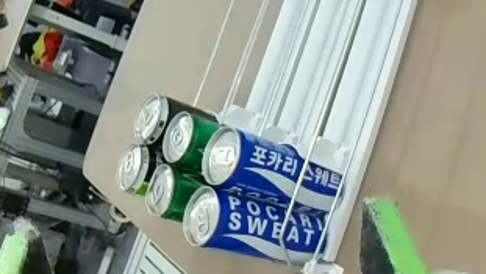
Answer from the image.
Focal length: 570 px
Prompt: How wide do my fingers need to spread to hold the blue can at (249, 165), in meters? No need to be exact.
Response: about 0.05m

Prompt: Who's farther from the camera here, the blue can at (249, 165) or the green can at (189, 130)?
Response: the green can

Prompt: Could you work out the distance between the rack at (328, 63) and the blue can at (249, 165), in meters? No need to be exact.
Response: about 0.20m

